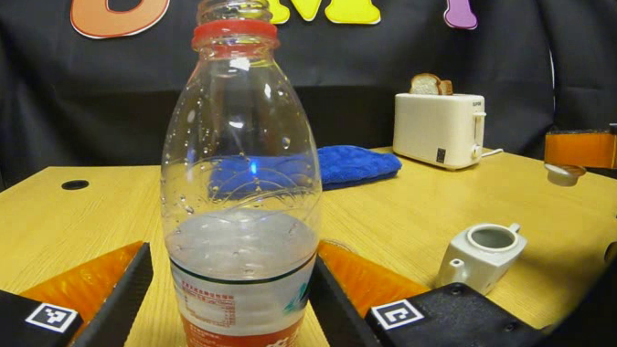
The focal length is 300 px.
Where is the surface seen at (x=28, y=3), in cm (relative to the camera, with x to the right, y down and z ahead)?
(-62.8, -43.6, 32.2)

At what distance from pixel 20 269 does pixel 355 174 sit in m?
0.458

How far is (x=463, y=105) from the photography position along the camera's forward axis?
0.473 meters

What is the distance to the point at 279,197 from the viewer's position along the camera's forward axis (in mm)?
102

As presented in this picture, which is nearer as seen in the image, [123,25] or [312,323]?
[312,323]

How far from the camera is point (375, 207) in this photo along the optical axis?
384mm

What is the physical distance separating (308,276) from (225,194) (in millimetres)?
58

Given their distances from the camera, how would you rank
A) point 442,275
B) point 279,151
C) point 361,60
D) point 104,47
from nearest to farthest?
point 279,151 < point 442,275 < point 104,47 < point 361,60

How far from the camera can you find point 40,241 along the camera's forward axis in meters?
0.211

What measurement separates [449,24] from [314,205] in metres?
0.782

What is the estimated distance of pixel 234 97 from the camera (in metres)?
0.095

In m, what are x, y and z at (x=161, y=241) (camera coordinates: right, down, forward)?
(-0.149, 0.088, 0.275)

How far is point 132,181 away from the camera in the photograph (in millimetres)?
439

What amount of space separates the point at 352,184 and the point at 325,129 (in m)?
0.223

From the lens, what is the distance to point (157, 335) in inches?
5.97

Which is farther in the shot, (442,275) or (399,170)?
(399,170)

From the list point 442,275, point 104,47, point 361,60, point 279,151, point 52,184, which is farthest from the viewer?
point 361,60

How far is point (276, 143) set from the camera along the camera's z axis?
10.0 centimetres

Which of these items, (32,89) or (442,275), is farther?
(32,89)

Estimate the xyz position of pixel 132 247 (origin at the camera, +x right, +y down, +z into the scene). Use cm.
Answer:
(-8.5, 4.7, 12.6)

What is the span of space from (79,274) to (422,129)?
23.38 inches

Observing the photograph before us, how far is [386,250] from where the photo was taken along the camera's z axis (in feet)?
0.920

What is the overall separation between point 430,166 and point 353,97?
0.244m
